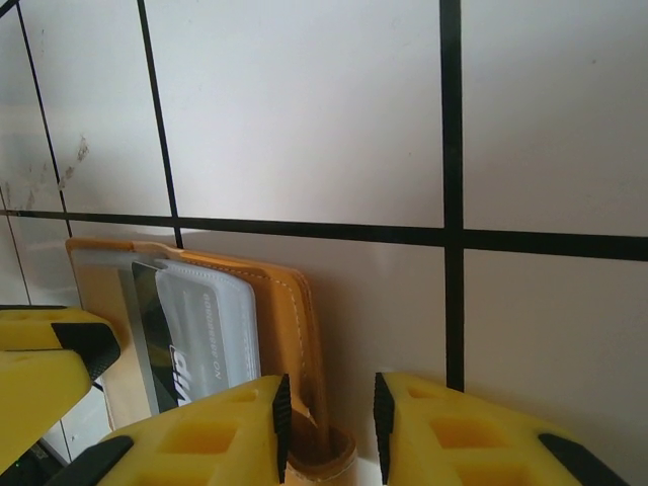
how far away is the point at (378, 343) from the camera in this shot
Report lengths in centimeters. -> In camera coordinates, the point at (378, 343) has a depth of 9.9 centimeters.
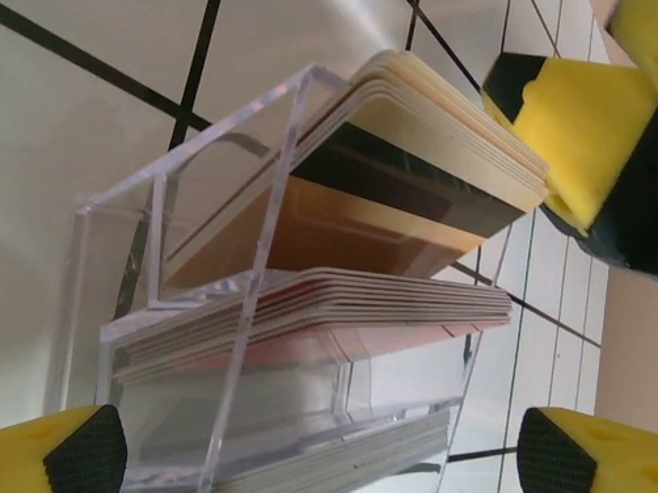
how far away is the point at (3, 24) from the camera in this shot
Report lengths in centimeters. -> In camera coordinates, the point at (3, 24) has a depth of 10.1 centimeters.
